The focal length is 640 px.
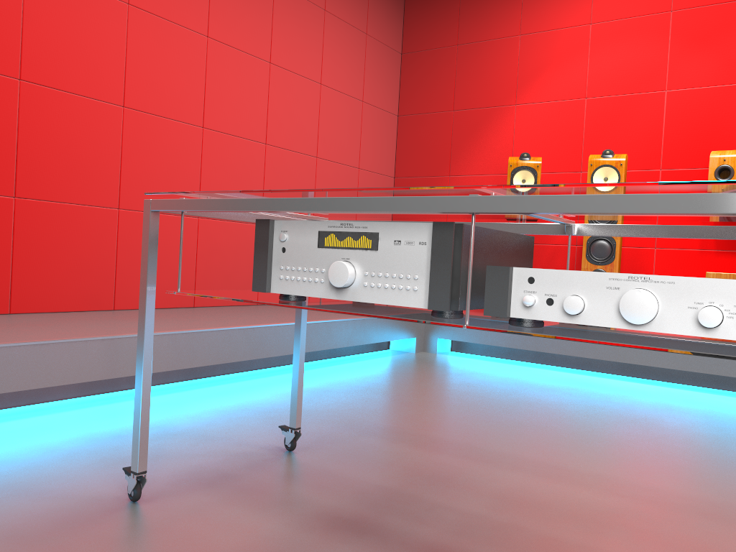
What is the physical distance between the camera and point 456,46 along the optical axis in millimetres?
4879

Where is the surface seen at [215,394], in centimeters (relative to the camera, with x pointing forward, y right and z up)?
(254, -60, -47)

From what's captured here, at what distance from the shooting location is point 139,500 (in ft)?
4.71

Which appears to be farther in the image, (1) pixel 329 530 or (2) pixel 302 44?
(2) pixel 302 44

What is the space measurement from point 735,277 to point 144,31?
3.25 meters

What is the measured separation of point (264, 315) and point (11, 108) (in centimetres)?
147

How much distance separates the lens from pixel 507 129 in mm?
4635

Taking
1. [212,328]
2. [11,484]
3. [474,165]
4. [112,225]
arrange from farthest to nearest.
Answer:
[474,165], [112,225], [212,328], [11,484]

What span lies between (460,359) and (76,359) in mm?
2322

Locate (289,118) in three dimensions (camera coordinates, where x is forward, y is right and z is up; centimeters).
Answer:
(411, -51, 102)

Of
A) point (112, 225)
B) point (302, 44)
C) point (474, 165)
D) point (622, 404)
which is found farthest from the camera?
point (474, 165)

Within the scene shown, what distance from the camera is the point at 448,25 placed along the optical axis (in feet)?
16.1

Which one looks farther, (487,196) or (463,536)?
(463,536)

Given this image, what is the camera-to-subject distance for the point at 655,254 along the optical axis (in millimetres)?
4064

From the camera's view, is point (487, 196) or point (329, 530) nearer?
point (487, 196)

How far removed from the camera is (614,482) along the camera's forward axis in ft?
5.73

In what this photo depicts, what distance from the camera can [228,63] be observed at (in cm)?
366

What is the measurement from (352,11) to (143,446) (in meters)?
3.94

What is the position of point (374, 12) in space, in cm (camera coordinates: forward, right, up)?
(481, 5, 199)

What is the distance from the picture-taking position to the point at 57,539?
1226mm

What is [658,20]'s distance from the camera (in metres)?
4.07

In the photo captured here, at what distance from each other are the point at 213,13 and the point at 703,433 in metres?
3.16

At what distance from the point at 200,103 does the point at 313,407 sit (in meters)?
1.95
